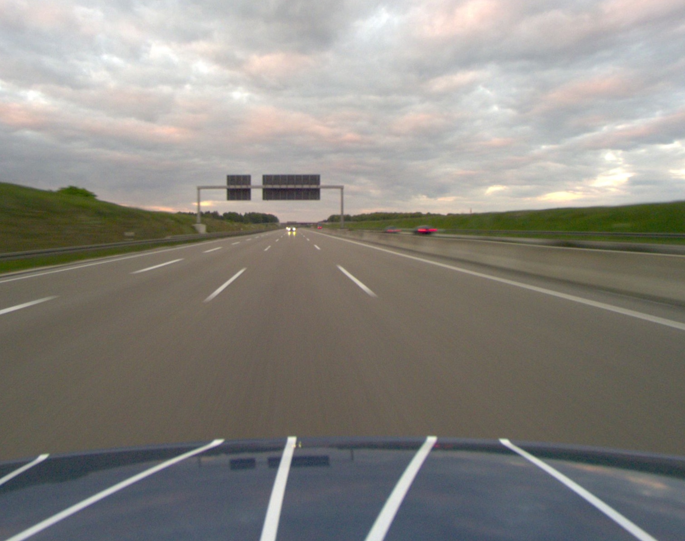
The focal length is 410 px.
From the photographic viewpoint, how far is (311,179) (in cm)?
6449

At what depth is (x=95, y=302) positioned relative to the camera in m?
9.16

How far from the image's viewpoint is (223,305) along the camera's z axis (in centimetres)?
868

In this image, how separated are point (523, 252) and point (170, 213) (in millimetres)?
54272

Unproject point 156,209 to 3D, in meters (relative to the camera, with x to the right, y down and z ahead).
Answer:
(-25.73, -8.24, 53.27)

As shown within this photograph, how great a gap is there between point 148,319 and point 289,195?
58.6m

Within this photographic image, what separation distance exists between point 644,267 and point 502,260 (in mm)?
5362

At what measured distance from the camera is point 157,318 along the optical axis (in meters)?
7.46

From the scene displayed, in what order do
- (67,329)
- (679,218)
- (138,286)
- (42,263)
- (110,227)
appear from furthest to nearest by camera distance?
(679,218)
(110,227)
(42,263)
(138,286)
(67,329)

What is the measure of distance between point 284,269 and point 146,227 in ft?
104

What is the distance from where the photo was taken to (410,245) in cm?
2465

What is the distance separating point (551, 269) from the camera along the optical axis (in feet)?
37.6

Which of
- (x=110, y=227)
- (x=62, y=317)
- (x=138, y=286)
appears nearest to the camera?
(x=62, y=317)

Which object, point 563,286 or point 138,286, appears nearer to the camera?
point 563,286

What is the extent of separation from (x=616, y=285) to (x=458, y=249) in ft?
27.7

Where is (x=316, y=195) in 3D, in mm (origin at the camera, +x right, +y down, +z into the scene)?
(-4649, -12003, 64881)

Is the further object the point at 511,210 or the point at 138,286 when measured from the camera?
the point at 511,210

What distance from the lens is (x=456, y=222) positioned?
260 feet

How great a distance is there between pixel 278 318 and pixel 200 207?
196ft

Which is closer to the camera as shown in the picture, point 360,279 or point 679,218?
point 360,279

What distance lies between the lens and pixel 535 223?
54.8 meters

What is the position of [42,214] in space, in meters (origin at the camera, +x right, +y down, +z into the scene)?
(-20.35, -3.69, 25.42)

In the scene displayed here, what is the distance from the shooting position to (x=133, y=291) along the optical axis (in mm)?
10722
